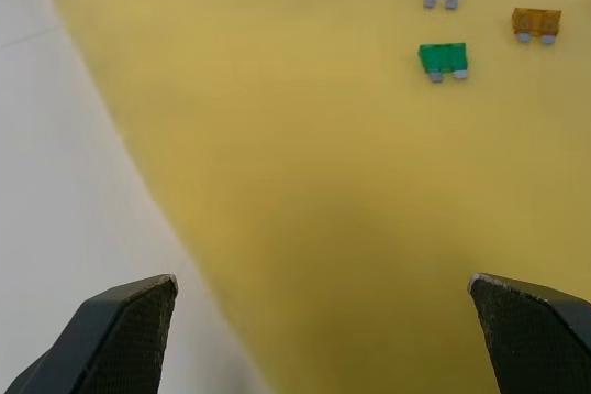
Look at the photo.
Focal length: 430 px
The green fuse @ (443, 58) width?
Best guess: 19 mm.
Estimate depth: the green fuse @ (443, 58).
It's 179 mm away.
